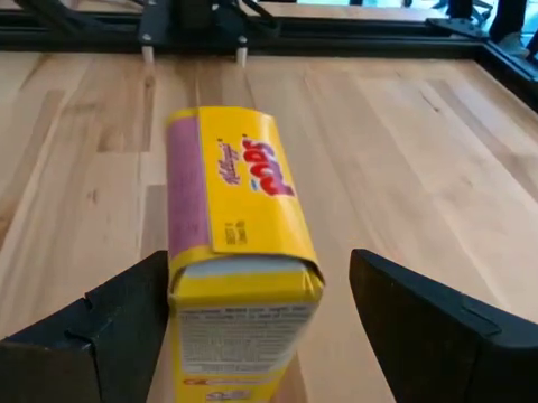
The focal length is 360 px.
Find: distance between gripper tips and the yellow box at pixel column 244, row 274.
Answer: approx. 0.9 inches
